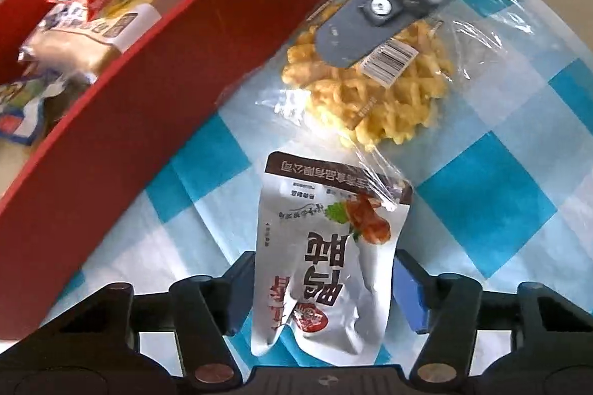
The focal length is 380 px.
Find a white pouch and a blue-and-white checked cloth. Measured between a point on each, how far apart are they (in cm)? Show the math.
White pouch: pixel (327, 235), depth ≈ 14.6 cm
Blue-and-white checked cloth: pixel (540, 176), depth ≈ 16.5 cm
Offset in the image plane ≈ 10.7 cm
Depth offset = 16.5 - 14.6 = 1.9 cm
Total distance = sqrt(offset in the image plane^2 + depth offset^2) = sqrt(10.7^2 + 1.9^2) = 10.9 cm
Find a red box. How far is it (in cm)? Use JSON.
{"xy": [125, 128], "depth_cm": 14.9}
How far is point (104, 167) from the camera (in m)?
0.15
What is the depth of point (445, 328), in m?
0.07
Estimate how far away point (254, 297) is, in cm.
13.6
